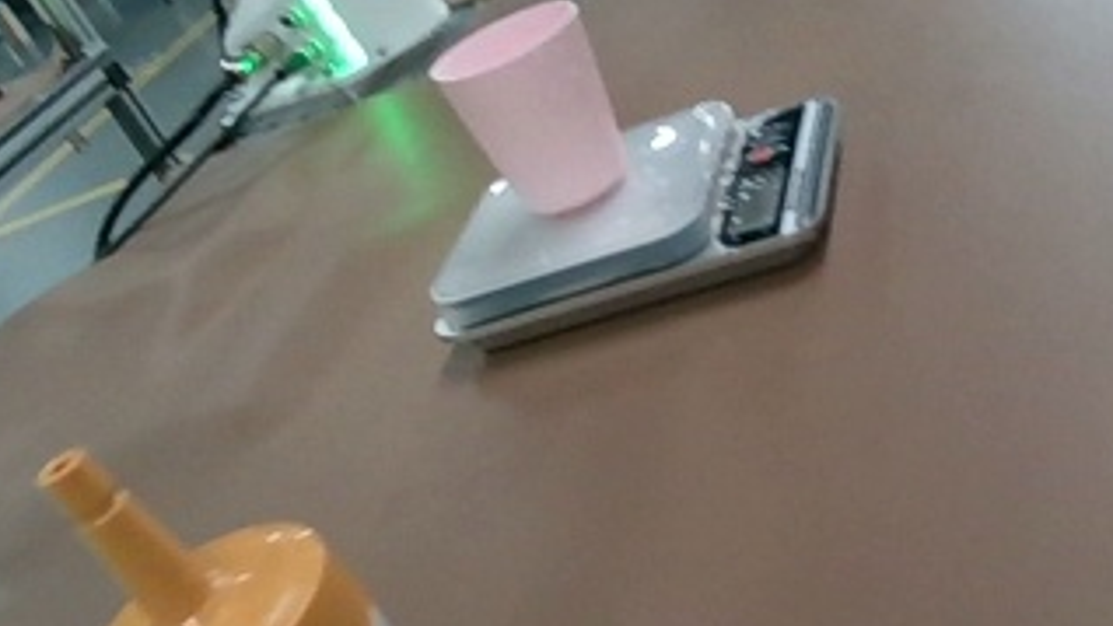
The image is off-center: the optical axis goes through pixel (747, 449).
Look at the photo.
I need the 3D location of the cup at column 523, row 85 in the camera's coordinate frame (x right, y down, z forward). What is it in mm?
(-103, -166, 618)
